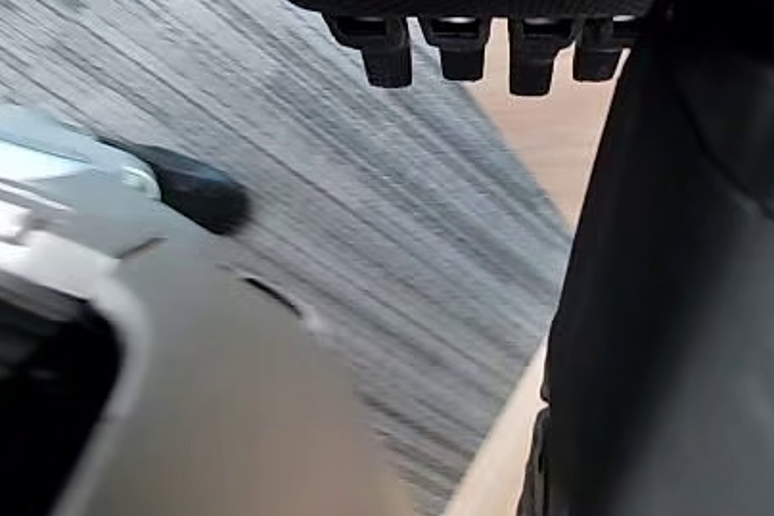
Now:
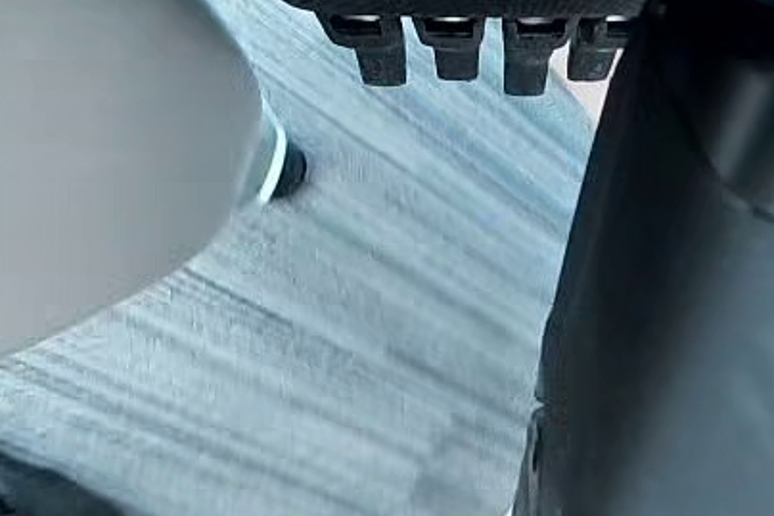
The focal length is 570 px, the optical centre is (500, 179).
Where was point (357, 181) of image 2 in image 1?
[297, 217]
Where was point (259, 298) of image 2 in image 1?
hidden
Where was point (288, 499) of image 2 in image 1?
hidden
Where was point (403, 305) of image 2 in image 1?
[337, 334]
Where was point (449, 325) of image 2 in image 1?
[381, 353]
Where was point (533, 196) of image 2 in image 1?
[470, 233]
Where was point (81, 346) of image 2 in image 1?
hidden
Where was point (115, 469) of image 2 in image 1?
hidden
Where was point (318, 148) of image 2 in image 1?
[261, 186]
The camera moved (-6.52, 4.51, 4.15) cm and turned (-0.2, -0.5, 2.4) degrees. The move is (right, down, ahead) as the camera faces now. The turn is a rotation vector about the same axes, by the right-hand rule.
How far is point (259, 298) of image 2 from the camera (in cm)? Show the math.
In image 1: hidden, so can't triangulate
Depth ~ 52.6 cm
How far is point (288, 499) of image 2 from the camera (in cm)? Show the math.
In image 1: hidden, so can't triangulate
Depth ~ 53.9 cm
